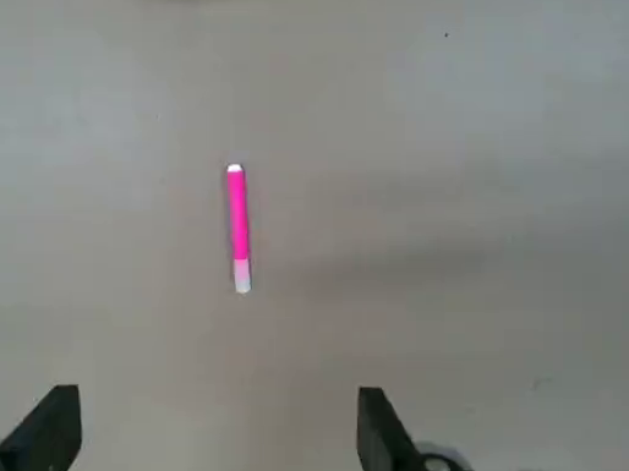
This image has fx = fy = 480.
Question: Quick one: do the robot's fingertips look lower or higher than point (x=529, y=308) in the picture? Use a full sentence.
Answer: In the picture, the robot's fingertips appear lower than point (x=529, y=308).

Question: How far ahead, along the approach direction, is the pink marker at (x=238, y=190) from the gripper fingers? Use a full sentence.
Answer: Along where the gripper points, the separation between its tips and the pink marker at (x=238, y=190) is 13.2 inches.

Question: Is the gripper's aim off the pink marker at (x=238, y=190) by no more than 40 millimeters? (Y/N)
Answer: N

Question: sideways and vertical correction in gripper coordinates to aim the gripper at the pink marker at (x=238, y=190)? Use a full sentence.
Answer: Move the gripper 0.3 inches to the left and 2.3 inches up.

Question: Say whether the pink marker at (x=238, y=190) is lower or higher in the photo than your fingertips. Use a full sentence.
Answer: The pink marker at (x=238, y=190) is higher in the photo.

